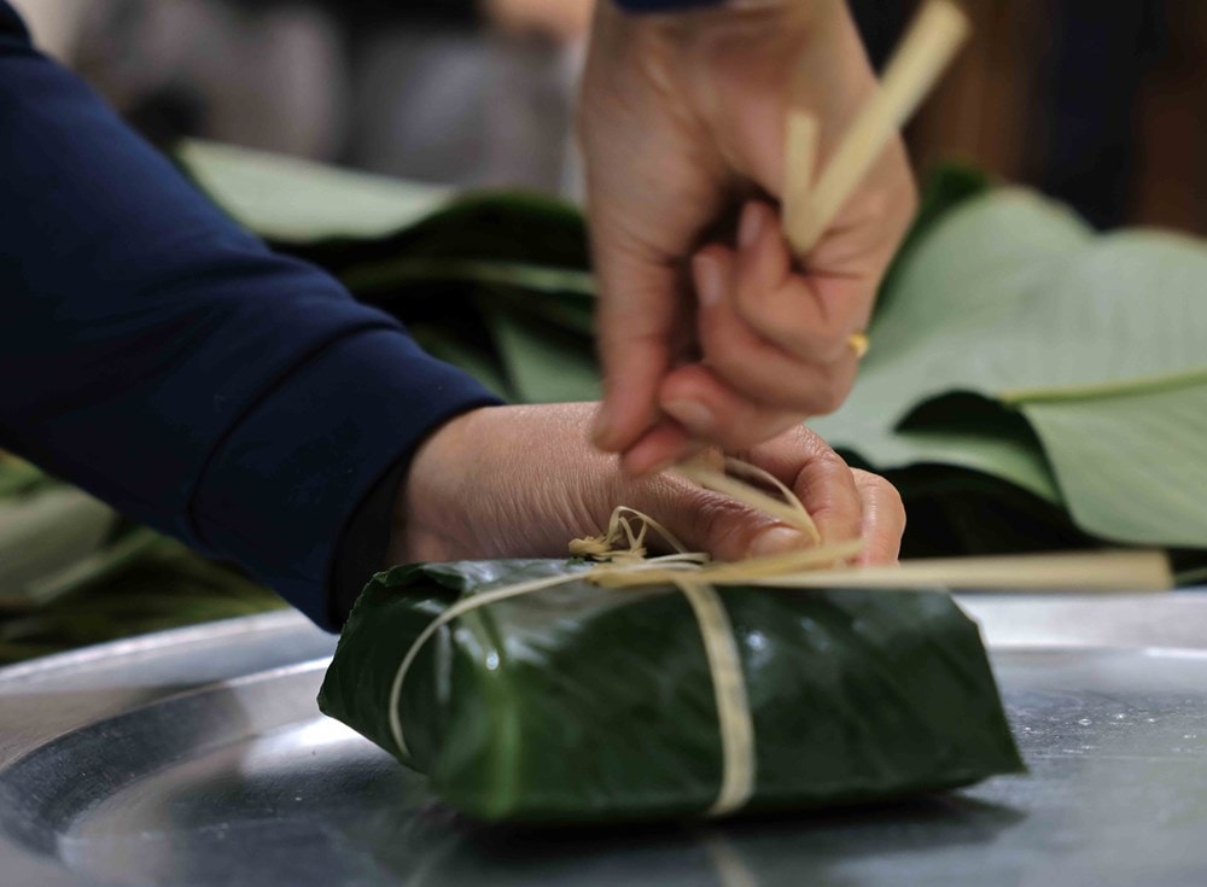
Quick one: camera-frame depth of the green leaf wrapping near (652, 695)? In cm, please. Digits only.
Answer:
63.3
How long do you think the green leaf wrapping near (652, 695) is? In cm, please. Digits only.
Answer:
20.0
